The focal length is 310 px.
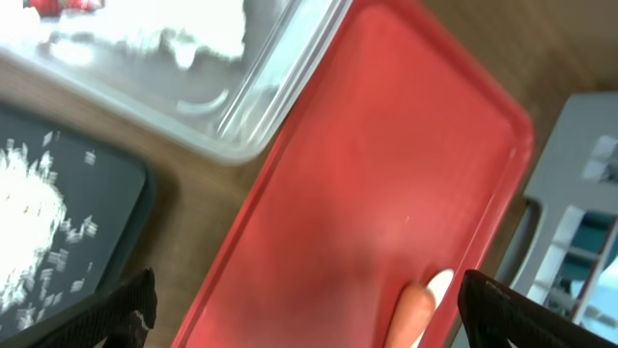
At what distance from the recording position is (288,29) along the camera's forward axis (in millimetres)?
255

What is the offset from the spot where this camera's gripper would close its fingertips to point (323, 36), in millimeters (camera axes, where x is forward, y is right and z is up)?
(72, 9, 108)

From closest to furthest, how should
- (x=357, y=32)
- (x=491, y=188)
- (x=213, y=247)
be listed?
(x=213, y=247) < (x=357, y=32) < (x=491, y=188)

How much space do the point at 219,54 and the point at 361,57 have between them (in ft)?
0.426

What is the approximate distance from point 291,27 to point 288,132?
0.281 feet

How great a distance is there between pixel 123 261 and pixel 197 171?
0.286 feet

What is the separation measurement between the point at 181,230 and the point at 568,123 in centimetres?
49.0

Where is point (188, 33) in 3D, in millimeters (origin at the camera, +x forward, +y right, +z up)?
(207, -80, 94)

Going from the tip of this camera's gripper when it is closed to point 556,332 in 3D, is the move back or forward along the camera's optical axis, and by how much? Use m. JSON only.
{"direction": "back", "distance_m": 0.035}

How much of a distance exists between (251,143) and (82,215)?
5.91 inches

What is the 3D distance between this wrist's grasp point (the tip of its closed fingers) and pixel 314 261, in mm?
214

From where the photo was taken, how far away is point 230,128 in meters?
0.251

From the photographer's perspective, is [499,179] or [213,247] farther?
[499,179]

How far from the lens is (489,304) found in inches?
3.15

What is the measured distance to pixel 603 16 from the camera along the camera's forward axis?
362 millimetres

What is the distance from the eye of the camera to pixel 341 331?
0.328m

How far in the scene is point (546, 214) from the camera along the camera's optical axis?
0.387 metres

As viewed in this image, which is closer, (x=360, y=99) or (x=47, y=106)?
(x=47, y=106)

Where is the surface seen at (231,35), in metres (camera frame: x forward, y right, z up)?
(0.219, -0.055, 0.098)

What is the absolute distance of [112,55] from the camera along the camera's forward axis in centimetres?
21.3

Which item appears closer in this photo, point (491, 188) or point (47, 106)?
point (47, 106)

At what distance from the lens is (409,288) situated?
34.4 cm

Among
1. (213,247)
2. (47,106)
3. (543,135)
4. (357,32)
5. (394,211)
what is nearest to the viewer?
(47,106)

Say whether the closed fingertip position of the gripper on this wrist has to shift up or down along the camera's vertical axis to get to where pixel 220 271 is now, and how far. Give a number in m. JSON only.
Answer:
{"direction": "down", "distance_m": 0.048}

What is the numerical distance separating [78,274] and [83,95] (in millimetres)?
128

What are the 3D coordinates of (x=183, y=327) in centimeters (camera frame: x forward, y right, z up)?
(26.2, -10.6, -12.8)

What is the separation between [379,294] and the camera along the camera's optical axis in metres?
0.341
